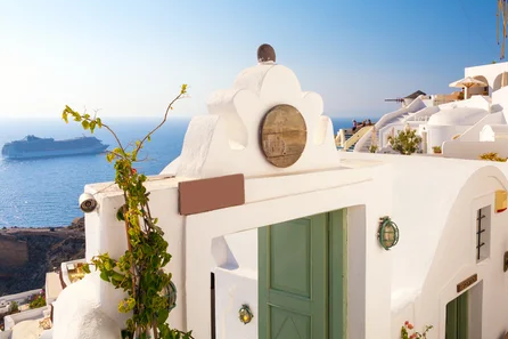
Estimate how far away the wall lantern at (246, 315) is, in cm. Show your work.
Endpoints: (245, 303), (245, 324)
True span ≈ 27.7 cm
Span in pixels = 324 - 303 = 21 px
Focal length ≈ 450 px
Depth = focal length * true span / span in pixels = 450 * 27.7 / 21 = 593.6 cm
